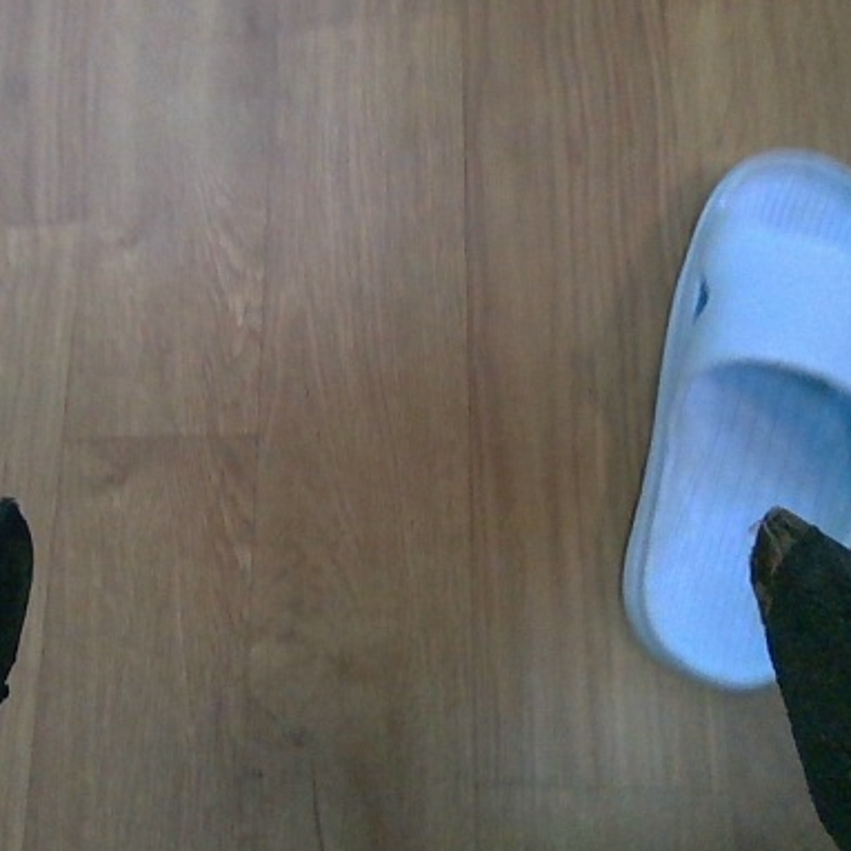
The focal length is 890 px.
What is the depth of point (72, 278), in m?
0.504
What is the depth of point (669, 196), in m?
0.451
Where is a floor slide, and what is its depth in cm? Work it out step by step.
Position in the image: (783, 401)
Edges: (726, 687), (824, 156)
Apparent size = sqrt((824 - 726)^2 + (687 - 156)^2) = 540 px
Actual size: about 25.2 cm
Distance from the camera = focal length * actual size / apparent size = 890 * 25.2 / 540 = 41.5 cm
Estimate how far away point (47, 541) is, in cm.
46.3
